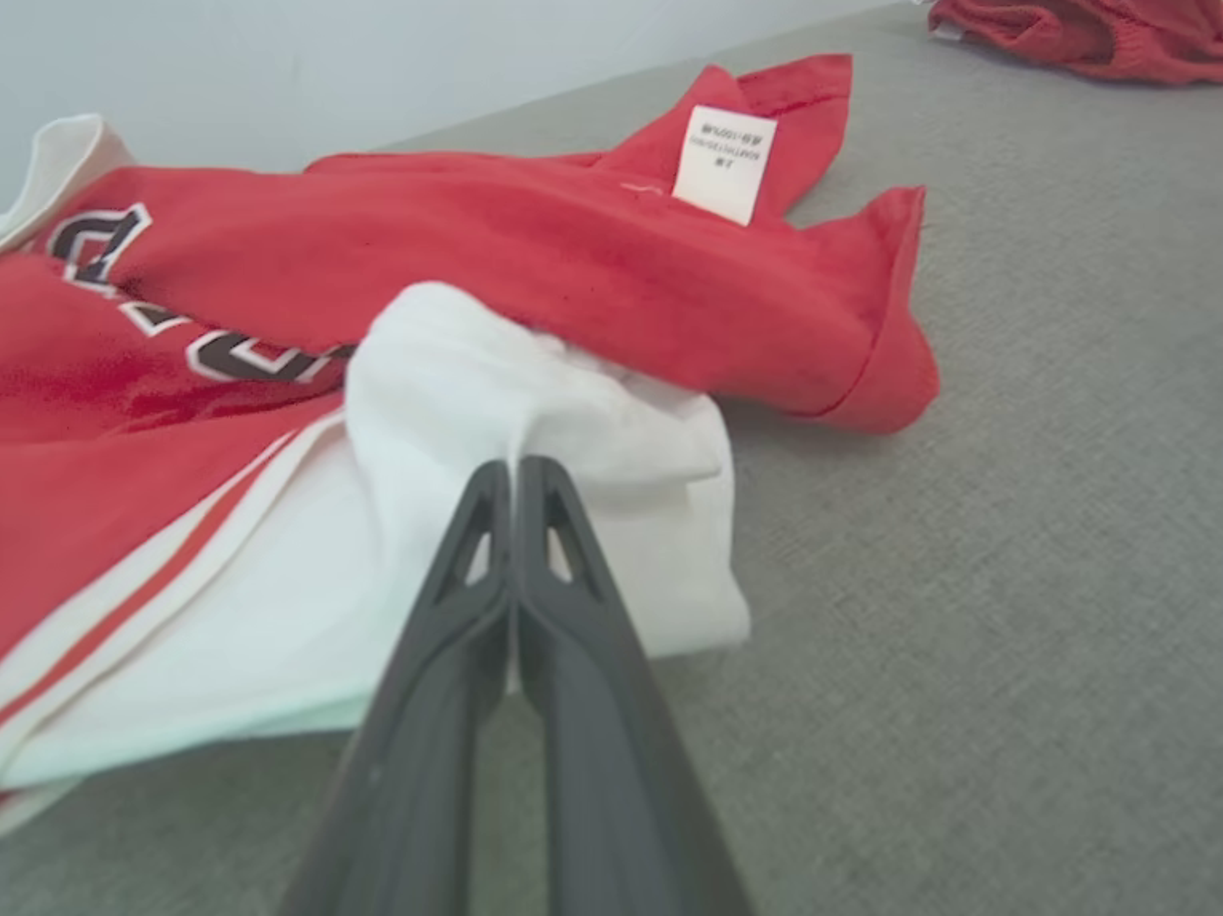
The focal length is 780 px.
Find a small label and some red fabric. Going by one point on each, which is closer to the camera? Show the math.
Small label: pixel (729, 141), depth ~ 23.4 cm
Red fabric: pixel (1105, 16), depth ~ 36.1 cm
Compare the depths: 23.4 < 36.1
Answer: small label
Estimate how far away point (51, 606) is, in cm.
13.1
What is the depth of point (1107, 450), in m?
0.198
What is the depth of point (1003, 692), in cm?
15.4
